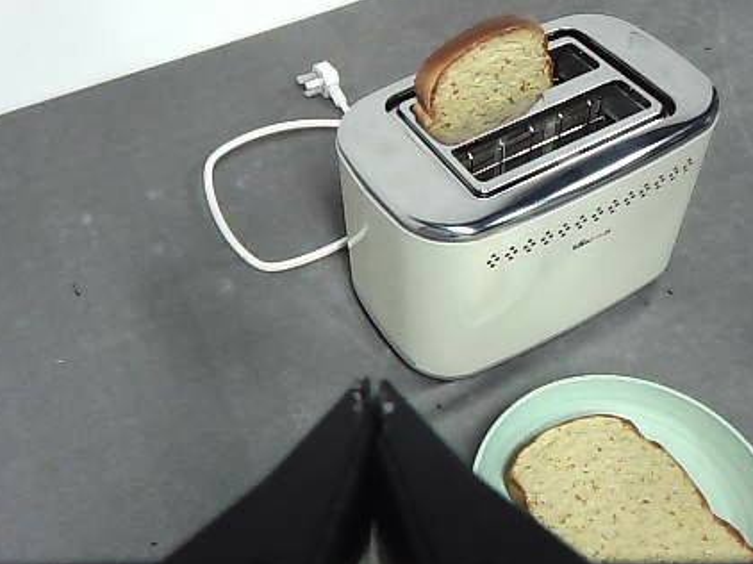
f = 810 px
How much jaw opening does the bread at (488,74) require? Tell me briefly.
6.4 cm wide.

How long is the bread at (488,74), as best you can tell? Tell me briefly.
Probably 9.9 cm.

